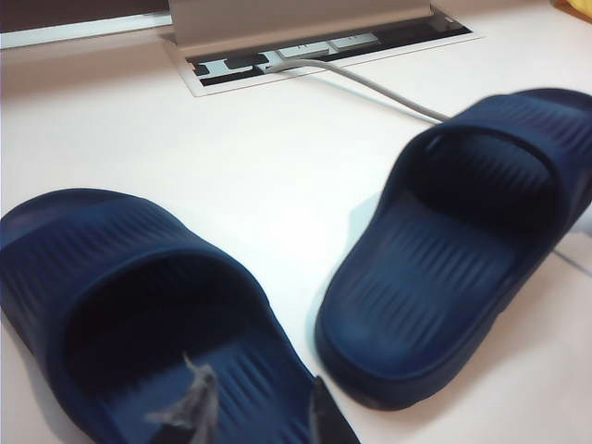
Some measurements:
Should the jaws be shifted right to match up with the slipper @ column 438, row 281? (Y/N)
Y
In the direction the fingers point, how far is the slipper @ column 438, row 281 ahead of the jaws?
Around 14.9 centimetres
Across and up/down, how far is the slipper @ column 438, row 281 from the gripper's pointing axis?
Right by 9.2 centimetres and down by 8.0 centimetres
